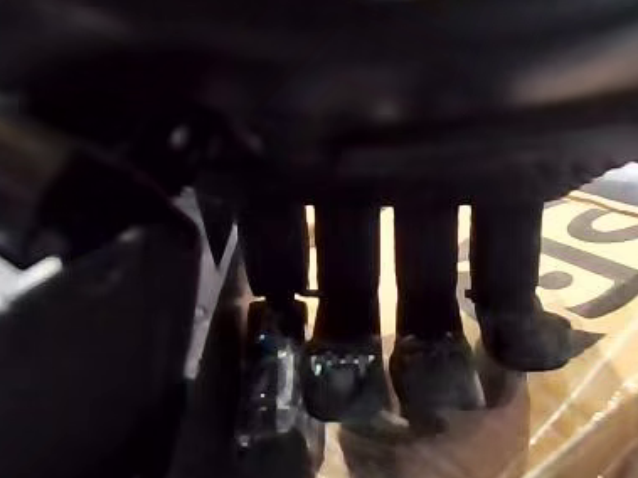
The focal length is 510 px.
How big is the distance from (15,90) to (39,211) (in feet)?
0.048

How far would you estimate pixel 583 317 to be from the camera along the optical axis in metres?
0.112

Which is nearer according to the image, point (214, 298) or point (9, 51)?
point (9, 51)

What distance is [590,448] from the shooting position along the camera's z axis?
93 mm

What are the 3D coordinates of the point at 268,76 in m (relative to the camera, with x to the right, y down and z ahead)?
(-0.005, -0.016, 0.054)

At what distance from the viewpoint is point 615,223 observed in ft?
0.470

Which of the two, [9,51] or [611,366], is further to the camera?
[611,366]

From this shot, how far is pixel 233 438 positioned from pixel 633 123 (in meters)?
0.072

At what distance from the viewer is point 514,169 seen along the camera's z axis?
0.068 meters

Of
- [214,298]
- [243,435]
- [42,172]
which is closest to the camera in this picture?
[42,172]

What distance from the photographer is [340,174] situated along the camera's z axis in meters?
0.067

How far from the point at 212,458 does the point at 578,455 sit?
7.0 cm

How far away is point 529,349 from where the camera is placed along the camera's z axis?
9.4 centimetres

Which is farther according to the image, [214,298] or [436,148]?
[214,298]

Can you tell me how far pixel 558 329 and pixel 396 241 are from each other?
0.037 metres

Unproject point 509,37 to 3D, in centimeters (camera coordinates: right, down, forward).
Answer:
(1.9, -1.9, 5.2)

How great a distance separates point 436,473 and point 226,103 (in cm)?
7.6

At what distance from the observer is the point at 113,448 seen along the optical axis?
5.7 centimetres

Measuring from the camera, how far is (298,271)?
0.330 feet

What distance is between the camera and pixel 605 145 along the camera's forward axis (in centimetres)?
6.3

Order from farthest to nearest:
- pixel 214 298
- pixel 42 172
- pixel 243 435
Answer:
1. pixel 214 298
2. pixel 243 435
3. pixel 42 172

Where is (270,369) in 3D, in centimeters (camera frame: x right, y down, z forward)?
(-0.9, 2.3, 8.8)

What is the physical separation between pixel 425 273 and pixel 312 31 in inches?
2.15
